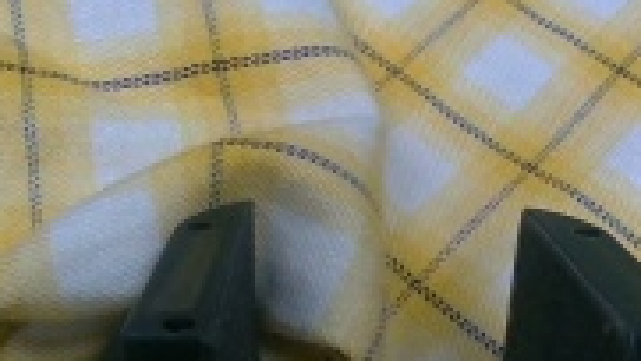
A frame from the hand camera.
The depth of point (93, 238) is 8.8 cm.
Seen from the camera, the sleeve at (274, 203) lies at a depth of 9.5 cm.
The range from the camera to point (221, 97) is 11.8 cm.
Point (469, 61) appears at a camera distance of 14.1 cm.
